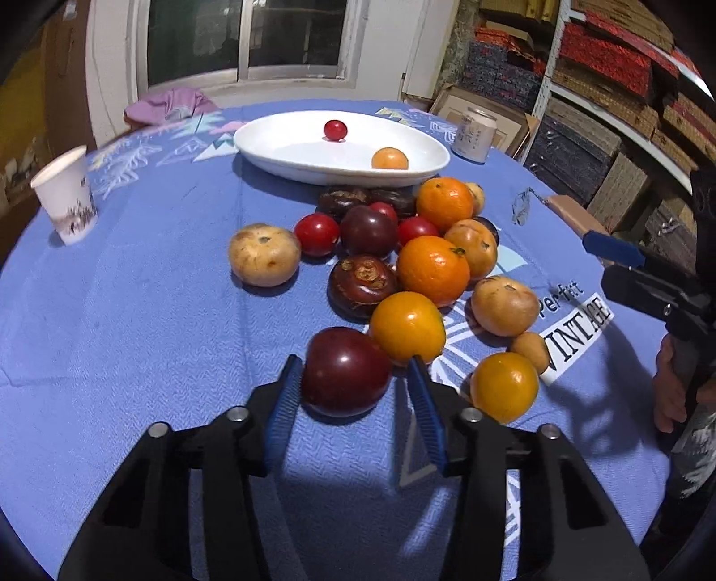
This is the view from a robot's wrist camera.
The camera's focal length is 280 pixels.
depth check: the point at (330, 260) vs the point at (510, 356), which is farther

point at (330, 260)

Between the point at (228, 444) and the point at (381, 68), which is nearer the lens?

point at (228, 444)

At what distance from the camera does the point at (333, 238) appear, in cm? Digits only.

17.8

How far away does the point at (132, 194) sit from the point where this was shot, in cm? Digits only.

22.4

Are the camera and the point at (215, 204) separated by more than 9 centimetres? Answer yes or no.

Yes.

